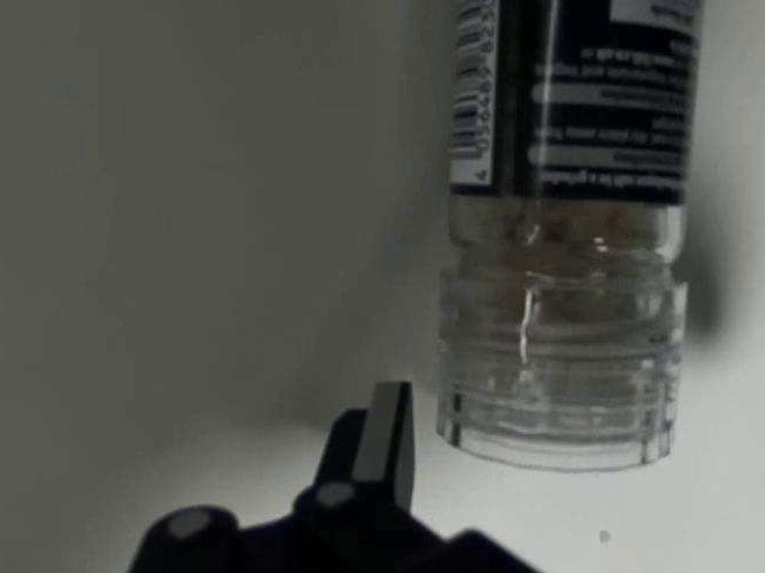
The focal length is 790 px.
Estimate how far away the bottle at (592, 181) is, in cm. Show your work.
True size ≈ 3.7 cm
Edges: (450, 174), (683, 187)
Apparent size = √((683 - 450)² + (187 - 174)²) = 233 px
Distance = focal length · true size / apparent size = 790 · 3.7 / 233 = 12.5 cm
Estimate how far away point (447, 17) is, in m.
0.15
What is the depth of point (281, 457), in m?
0.15
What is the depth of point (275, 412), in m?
0.15
